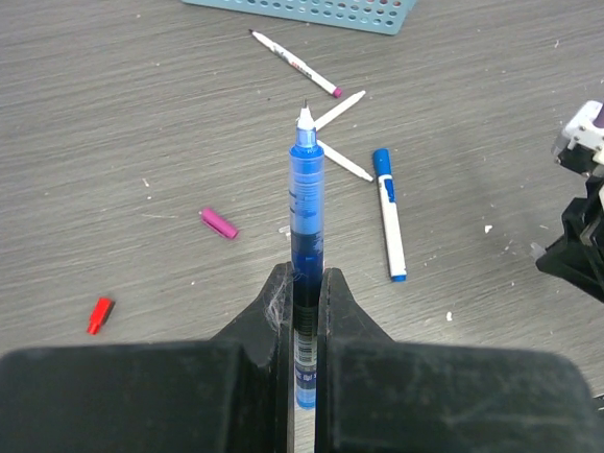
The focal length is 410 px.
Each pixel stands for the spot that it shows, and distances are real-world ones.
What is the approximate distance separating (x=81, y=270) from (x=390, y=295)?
309 millimetres

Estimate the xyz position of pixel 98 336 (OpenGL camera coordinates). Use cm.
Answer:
(-19.4, -10.5, -38.9)

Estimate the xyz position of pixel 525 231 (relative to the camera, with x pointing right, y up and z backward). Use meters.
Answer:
(0.244, -0.005, -0.440)

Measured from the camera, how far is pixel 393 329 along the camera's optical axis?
1.330 feet

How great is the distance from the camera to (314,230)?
11.3 cm

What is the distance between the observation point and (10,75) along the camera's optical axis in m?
0.46

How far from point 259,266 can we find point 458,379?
386mm

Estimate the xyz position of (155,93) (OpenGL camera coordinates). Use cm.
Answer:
(-16.4, 14.9, -45.9)

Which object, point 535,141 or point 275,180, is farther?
point 535,141

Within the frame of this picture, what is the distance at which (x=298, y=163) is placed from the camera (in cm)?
10.2

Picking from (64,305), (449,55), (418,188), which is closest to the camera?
(64,305)

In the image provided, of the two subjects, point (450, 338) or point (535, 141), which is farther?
point (535, 141)

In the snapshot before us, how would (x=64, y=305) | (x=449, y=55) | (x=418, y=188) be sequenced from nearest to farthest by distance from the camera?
1. (x=64, y=305)
2. (x=418, y=188)
3. (x=449, y=55)

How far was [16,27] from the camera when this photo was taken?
1.547ft

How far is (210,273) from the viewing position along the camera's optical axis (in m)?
0.41

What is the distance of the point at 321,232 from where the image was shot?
117 mm

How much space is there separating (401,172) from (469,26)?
0.740ft

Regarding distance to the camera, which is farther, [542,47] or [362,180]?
[542,47]

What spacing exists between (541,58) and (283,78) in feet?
1.07

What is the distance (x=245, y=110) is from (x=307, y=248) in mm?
375

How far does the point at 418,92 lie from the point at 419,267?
20.9 cm

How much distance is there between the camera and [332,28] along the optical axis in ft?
1.62

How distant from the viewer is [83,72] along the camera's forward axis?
18.14 inches
